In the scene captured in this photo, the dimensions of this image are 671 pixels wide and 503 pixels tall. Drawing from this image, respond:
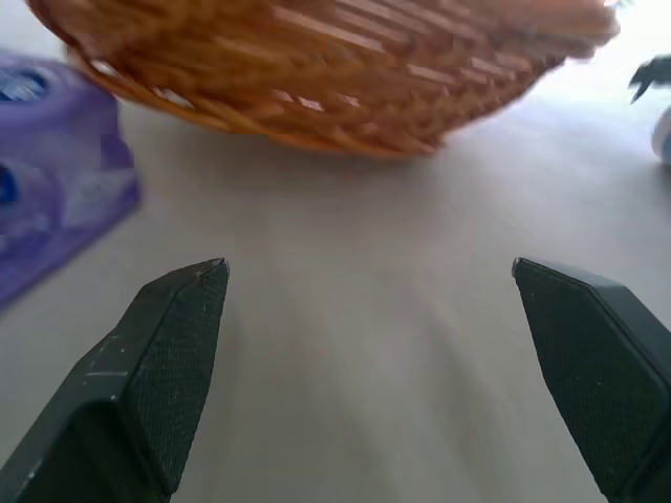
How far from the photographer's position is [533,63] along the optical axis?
0.504ft

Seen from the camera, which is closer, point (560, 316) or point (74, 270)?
point (560, 316)

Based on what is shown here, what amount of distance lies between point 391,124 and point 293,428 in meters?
0.119

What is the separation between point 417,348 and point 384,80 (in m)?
0.094

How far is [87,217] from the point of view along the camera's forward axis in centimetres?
14.7

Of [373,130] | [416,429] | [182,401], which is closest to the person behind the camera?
[182,401]

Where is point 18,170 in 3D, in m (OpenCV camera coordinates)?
(-0.095, -0.025, 0.122)

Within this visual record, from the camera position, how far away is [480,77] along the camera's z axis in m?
0.158

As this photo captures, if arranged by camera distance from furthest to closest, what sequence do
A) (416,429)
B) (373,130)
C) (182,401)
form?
(373,130) → (416,429) → (182,401)

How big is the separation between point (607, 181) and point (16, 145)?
27.5 centimetres

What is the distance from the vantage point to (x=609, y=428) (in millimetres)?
66

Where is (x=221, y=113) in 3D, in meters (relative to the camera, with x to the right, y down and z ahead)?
(-0.040, -0.049, 0.145)

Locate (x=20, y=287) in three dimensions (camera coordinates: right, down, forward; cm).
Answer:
(-10.2, 1.1, 13.2)

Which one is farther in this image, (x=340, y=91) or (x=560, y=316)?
(x=340, y=91)

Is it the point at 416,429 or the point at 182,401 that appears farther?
the point at 416,429

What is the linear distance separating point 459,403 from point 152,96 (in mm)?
141

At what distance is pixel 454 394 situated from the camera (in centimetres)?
12.5

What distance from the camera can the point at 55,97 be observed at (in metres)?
0.127

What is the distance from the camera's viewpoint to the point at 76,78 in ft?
0.438

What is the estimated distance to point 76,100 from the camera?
0.131 m

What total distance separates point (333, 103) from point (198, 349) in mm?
106

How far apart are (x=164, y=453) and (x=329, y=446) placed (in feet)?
0.180

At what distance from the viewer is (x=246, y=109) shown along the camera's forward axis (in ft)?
0.489
